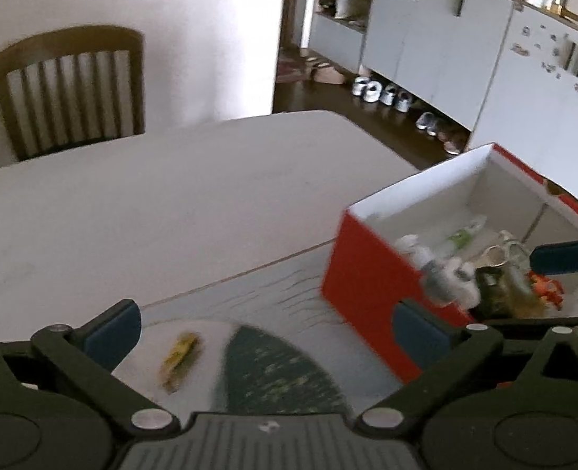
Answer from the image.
(1) I'd like the distance from the camera to the spot at (545, 84). In centimetres, please.
Solution: 149cm from the camera.
(2) How far does the spot at (248, 26) sit from the spot at (168, 332)? In centimetres, please.
Solution: Just about 114cm.
(3) Depth of the spot at (168, 332) from the viewer? In centimetres, please.
Solution: I'd say 33cm.
(4) Looking at this photo, what's the depth of the spot at (500, 340)? In centimetres, please.
Solution: About 9cm.
(5) Say how far the spot at (389, 247) is from the spot at (545, 84). In centimetres, please.
Solution: Roughly 182cm in a straight line.
(6) Camera-wise, the spot at (389, 247) or the spot at (273, 0), which is closer?
Solution: The nearer one is the spot at (389, 247).
(7) What's the 3D distance the spot at (273, 0) to the spot at (356, 27)? In centimetres, please.
Solution: It comes to 157cm.
(8) How far away from the viewer does the spot at (248, 26) sit? In centimetres, please.
Solution: Maybe 117cm.
